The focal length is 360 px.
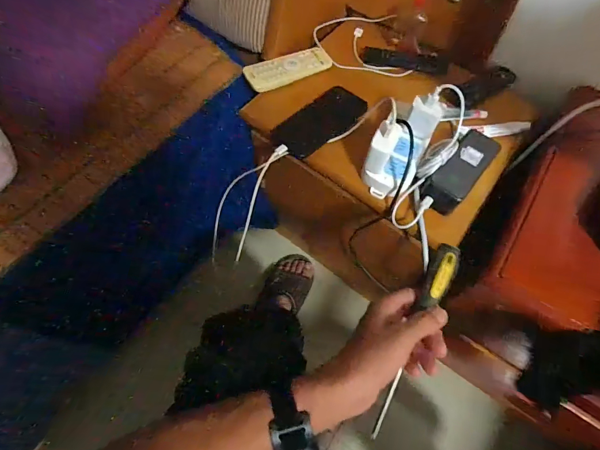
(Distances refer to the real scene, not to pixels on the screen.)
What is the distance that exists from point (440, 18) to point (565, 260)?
0.453m

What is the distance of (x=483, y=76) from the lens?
2.128 feet

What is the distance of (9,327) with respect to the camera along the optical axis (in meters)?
0.443

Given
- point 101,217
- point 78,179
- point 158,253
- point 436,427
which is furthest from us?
point 436,427

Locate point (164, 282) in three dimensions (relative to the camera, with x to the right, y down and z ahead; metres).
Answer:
(-0.244, 0.104, 0.642)

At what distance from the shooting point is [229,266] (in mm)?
789

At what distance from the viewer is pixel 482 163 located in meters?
0.519

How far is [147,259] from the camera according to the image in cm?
60.7

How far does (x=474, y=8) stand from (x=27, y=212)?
0.730 meters

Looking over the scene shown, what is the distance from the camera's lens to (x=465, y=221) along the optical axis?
1.755 feet

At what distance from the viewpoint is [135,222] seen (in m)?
0.562

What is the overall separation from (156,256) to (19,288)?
0.202m

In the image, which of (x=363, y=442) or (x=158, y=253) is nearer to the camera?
(x=158, y=253)

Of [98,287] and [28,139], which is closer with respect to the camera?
[28,139]

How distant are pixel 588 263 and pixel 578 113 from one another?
0.222 m

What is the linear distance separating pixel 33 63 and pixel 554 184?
2.290 feet

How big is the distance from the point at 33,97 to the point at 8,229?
6.55 inches

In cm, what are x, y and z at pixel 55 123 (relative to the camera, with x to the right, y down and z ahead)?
(-29.1, -12.1, 42.4)

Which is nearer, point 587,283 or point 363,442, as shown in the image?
point 587,283

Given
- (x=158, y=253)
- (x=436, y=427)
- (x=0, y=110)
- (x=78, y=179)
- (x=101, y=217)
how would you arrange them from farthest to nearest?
(x=436, y=427) → (x=158, y=253) → (x=101, y=217) → (x=78, y=179) → (x=0, y=110)

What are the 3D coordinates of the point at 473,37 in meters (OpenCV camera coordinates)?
(0.299, -0.324, 0.614)

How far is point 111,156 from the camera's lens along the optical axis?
1.625 feet

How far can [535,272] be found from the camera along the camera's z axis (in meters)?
0.532
